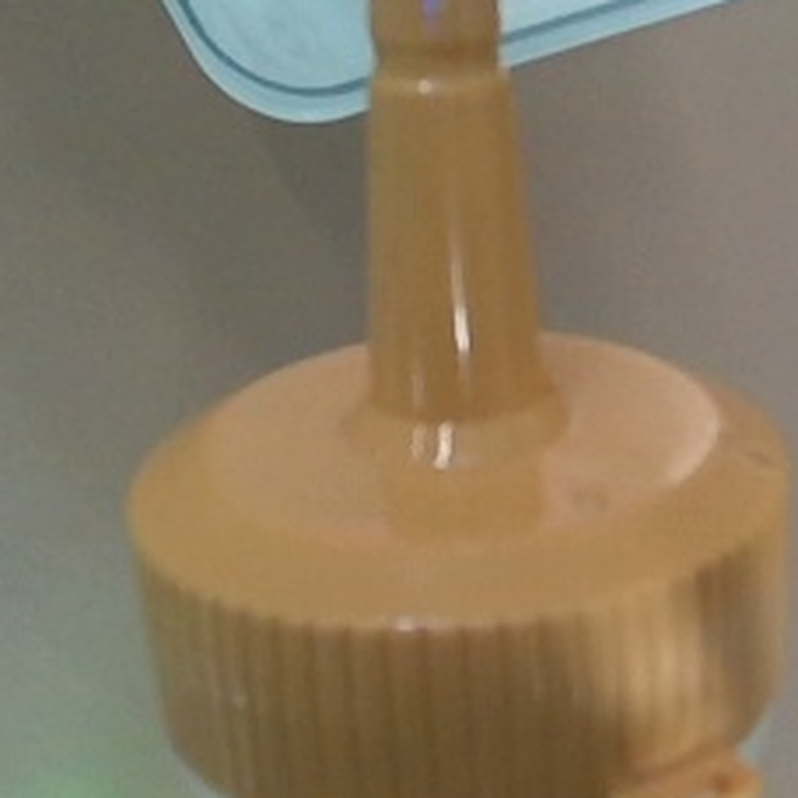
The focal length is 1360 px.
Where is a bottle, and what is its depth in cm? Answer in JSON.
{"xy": [467, 565], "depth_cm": 8.8}
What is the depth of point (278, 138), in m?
0.294
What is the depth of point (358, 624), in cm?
8.5
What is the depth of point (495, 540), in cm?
9.0
